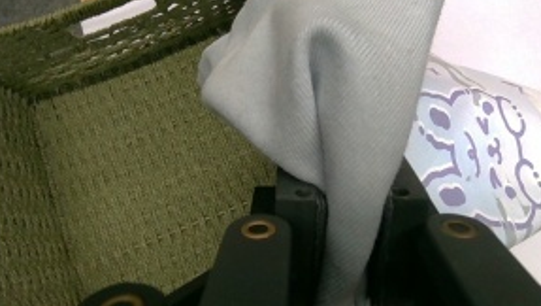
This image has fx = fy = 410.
**If I'm looking through this camera, how far away is the basket located at (81, 163)? Round it.**
Approximately 41 centimeters

**How far off is the point at (157, 14) from whoever took this picture? Round it.**
Approximately 37 centimeters

**Give the depth of the cloth located at (353, 95) relative to the camera. Round it.**
Approximately 8 centimeters

**What depth does the camera see the point at (229, 152) at? Round it.**
Approximately 40 centimeters

**Which is further into the scene, the point at (29, 231) or the point at (310, 246)?**
The point at (29, 231)

**Answer this for the image: the point at (225, 178) closer to the camera than the point at (262, 204)?**
No

**How far is the basket located at (81, 163) from the cloth located at (353, 95)? Round it.**
Approximately 39 centimeters

**Would the point at (219, 97) be more than 21 centimeters from the camera in this shot?**
No

